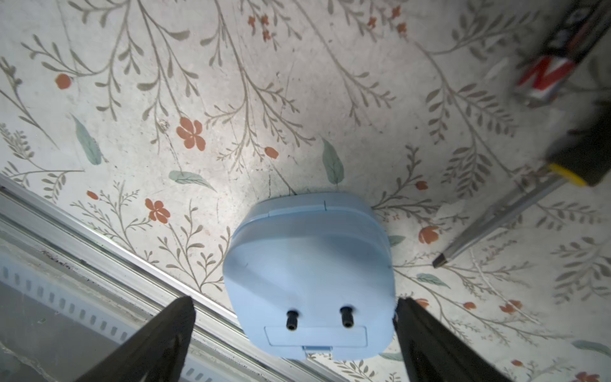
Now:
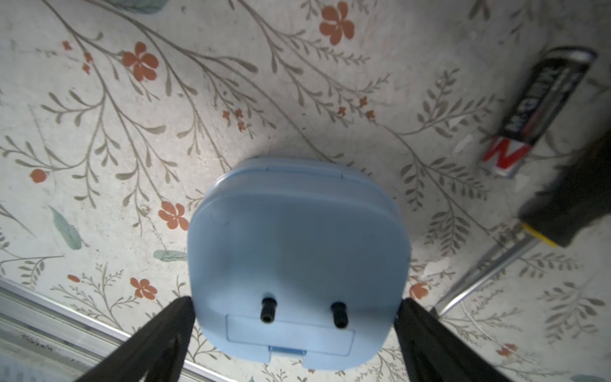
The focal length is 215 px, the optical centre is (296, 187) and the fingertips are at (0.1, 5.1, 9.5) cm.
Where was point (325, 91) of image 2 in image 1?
out of view
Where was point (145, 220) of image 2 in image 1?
[163, 137]
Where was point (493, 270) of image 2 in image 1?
[508, 215]
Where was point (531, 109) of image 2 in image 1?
[581, 20]
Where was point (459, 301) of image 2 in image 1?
[468, 248]
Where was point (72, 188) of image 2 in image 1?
[95, 97]
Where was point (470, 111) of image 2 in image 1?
[510, 29]
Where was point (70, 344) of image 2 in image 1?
[86, 265]
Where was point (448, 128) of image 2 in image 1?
[483, 48]
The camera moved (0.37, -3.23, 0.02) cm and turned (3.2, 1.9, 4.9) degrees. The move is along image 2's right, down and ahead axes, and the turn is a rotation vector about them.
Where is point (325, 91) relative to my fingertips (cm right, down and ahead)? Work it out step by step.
Match in image 1: out of view, so can't triangulate
Depth ~ 9.7 cm
Right of the camera ~ 1.3 cm
Down from the camera ~ -4.0 cm
Offset = (right, down, depth) - fingertips = (1.3, -4.0, 9.7) - (0.1, 5.1, 9.5) = (1.2, -9.1, 0.2) cm
Between the fingers? no
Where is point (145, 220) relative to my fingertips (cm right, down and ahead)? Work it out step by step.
Match in image 1: (163, 137)
Lens distortion: small, but non-square pixels can throw off triangulation
Depth ~ 12.7 cm
Right of the camera ~ -8.9 cm
Down from the camera ~ 1.8 cm
Offset = (right, down, depth) - fingertips = (-8.9, 1.8, 12.7) - (0.1, 5.1, 9.5) = (-9.0, -3.3, 3.2) cm
Between the fingers? no
